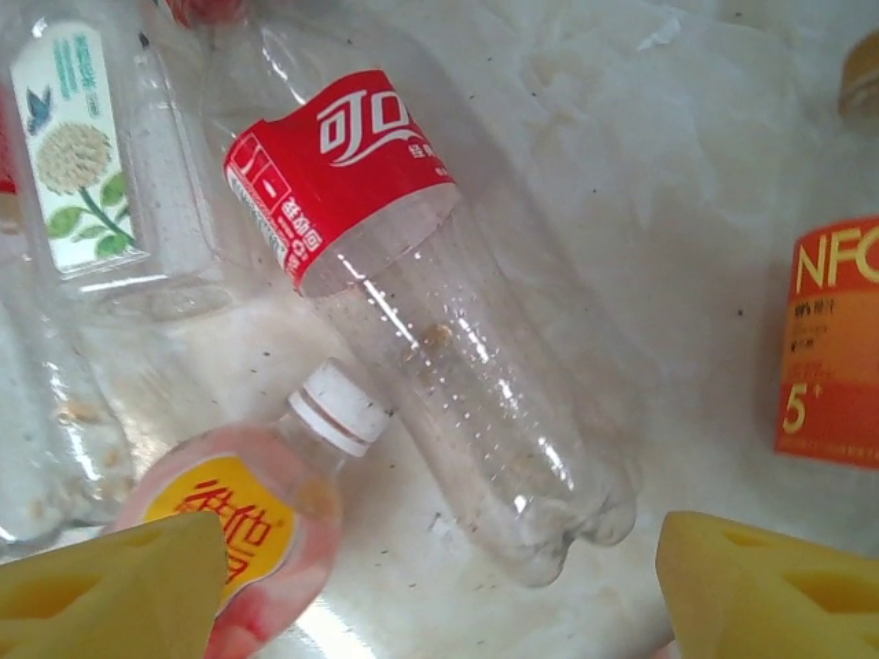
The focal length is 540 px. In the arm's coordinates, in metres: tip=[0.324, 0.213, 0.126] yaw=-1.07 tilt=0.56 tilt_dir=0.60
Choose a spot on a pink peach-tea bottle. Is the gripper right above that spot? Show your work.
Pink peach-tea bottle: at (267, 477)
Going straight down, the gripper lands at: (459, 459)
Error right in the picture ≈ -0.055 m
Error up in the picture ≈ 0.002 m
Picture right, in the arm's axes = (cos(yaw), sin(yaw)) = (cos(-1.07), sin(-1.07)) = (0.480, -0.877)
Picture up, in the arm's axes = (-sin(yaw), cos(yaw)) = (0.877, 0.480)
Move = error right × picture right + error up × picture up = -0.055 × (0.480, -0.877) + 0.002 × (0.877, 0.480) = (-0.025, 0.049) m
New position = tip + move = (0.324, 0.213) + (-0.025, 0.049) = (0.299, 0.262) m
Distance to move = √((-0.025)² + 0.049²) = 0.055 m
Lined up (within 0.02 m)? 0.055 ≥ 0.02, so no
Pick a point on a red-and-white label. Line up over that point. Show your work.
Red-and-white label: at (312, 172)
Going straight down, the gripper lands at: (459, 459)
Error right in the picture ≈ -0.041 m
Error up in the picture ≈ 0.090 m
Picture right, in the arm's axes = (cos(yaw), sin(yaw)) = (cos(-1.07), sin(-1.07)) = (0.480, -0.877)
Picture up, in the arm's axes = (-sin(yaw), cos(yaw)) = (0.877, 0.480)
Move = error right × picture right + error up × picture up = -0.041 × (0.480, -0.877) + 0.090 × (0.877, 0.480) = (0.059, 0.079) m
New position = tip + move = (0.324, 0.213) + (0.059, 0.079) = (0.383, 0.292) m
Distance to move = √(0.059² + 0.079²) = 0.099 m
Lined up before the move (within 0.02 m)? 0.099 ≥ 0.02, so no
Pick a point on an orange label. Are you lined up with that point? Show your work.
Orange label: at (828, 418)
Going straight down, the gripper lands at: (459, 459)
Error right in the picture ≈ 0.111 m
Error up in the picture ≈ 0.018 m
Picture right, in the arm's axes = (cos(yaw), sin(yaw)) = (cos(-1.07), sin(-1.07)) = (0.480, -0.877)
Picture up, in the arm's axes = (-sin(yaw), cos(yaw)) = (0.877, 0.480)
Move = error right × picture right + error up × picture up = 0.111 × (0.480, -0.877) + 0.018 × (0.877, 0.480) = (0.069, -0.089) m
New position = tip + move = (0.324, 0.213) + (0.069, -0.089) = (0.393, 0.124) m
Distance to move = √(0.069² + (-0.089)²) = 0.113 m
Lined up (within 0.02 m)? 0.113 ≥ 0.02, so no
